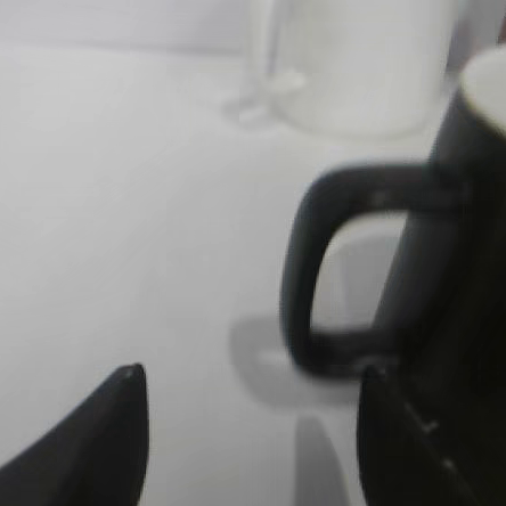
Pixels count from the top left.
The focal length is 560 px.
What lateral correction lines the TCP up with the mug handle seen at (344, 194) (millimetres)? Return JSON. Count right as positive. Answer: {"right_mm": 18}
The mug handle seen at (344, 194): how far above or below the gripper axis, as the wrist camera sees it (millimetres)? Return JSON. Count down as positive. Answer: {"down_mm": -45}
